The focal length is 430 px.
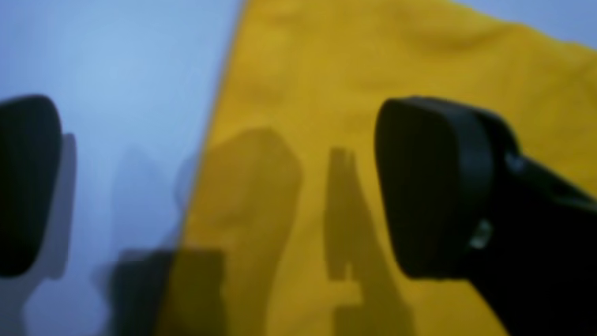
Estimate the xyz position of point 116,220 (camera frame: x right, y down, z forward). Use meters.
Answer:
(-0.058, 0.017, 0.131)

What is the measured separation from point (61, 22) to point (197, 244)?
8.6 centimetres

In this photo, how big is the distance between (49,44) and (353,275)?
0.129 m

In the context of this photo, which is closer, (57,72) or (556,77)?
(57,72)

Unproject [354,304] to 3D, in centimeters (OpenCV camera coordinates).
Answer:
(1.9, 4.8, 15.8)

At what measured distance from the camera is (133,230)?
0.438ft

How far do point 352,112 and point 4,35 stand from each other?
0.400ft

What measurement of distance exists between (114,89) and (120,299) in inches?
2.67

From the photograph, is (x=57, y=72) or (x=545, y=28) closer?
(x=57, y=72)

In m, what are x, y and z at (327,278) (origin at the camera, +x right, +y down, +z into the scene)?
(0.009, 0.038, 0.155)

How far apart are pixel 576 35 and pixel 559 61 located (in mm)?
19

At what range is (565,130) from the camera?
20.0 cm

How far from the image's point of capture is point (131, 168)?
13.4 centimetres

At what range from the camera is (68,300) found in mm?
125

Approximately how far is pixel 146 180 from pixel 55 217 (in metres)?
0.030

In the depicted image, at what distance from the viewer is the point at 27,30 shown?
12.3 centimetres

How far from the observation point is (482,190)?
0.074 metres

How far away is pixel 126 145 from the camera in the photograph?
0.134 meters

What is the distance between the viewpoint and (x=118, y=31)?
0.135m

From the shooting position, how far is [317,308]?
15.3cm

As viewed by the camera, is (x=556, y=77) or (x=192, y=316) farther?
(x=556, y=77)
